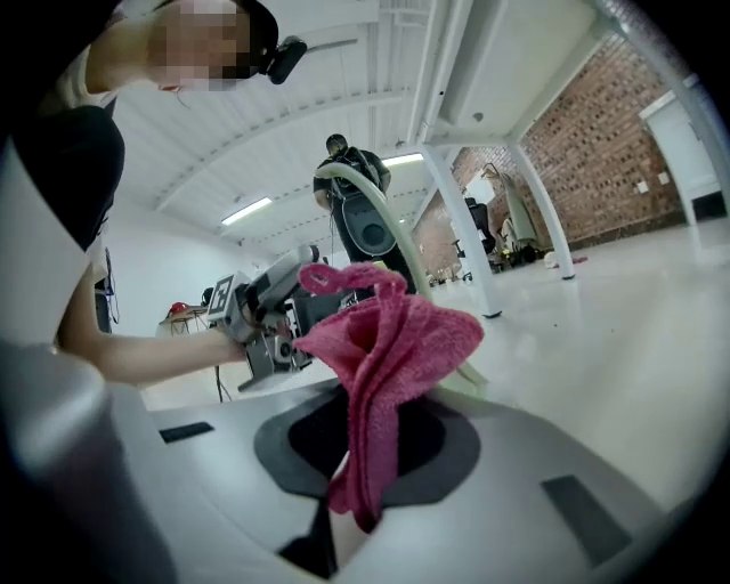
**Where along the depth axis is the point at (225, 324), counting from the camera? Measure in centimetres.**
Roughly 16.2 centimetres.

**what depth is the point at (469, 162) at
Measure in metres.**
About 2.582 metres.

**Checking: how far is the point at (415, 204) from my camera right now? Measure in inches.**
221.8 inches from the camera.

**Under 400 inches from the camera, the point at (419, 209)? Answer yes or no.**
yes

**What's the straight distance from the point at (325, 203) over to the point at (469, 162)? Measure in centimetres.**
It comes to 317.4 centimetres.

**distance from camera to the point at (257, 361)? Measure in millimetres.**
Maybe 163 millimetres.

